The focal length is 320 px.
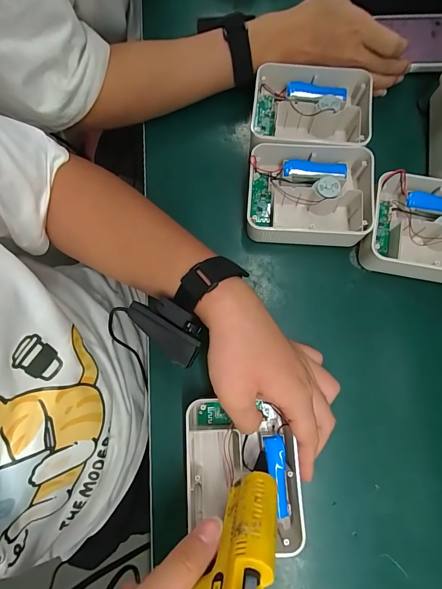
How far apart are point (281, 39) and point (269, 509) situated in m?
0.447

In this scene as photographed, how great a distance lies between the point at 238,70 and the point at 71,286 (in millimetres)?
324

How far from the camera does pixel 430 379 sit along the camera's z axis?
1.195 ft

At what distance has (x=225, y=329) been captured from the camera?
0.256 m

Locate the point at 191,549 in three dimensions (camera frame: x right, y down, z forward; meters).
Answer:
(-0.020, 0.176, 0.223)

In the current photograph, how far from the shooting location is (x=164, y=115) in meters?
0.393

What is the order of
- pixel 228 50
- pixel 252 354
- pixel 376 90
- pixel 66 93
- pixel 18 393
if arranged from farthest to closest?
1. pixel 376 90
2. pixel 228 50
3. pixel 66 93
4. pixel 18 393
5. pixel 252 354

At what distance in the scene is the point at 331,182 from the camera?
33.6 cm

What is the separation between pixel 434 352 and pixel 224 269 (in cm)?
27.3

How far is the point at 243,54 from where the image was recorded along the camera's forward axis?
0.358m

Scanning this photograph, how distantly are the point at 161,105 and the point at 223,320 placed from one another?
28.2 centimetres

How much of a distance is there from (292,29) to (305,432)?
0.402 metres

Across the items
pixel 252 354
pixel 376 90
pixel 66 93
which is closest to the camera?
pixel 252 354

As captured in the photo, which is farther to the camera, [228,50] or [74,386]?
[228,50]

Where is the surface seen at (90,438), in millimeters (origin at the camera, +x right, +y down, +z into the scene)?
(-135, 149, 336)

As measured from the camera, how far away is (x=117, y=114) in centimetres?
36.7

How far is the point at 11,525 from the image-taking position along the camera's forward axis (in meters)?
0.291

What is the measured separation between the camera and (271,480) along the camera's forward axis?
25.6 cm

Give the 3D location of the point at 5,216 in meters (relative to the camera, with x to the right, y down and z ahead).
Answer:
(-0.190, -0.068, 0.285)

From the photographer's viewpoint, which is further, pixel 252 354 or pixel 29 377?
pixel 29 377

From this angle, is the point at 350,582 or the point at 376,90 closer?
the point at 350,582

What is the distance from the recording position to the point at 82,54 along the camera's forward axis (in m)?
0.316

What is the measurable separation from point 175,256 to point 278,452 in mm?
200
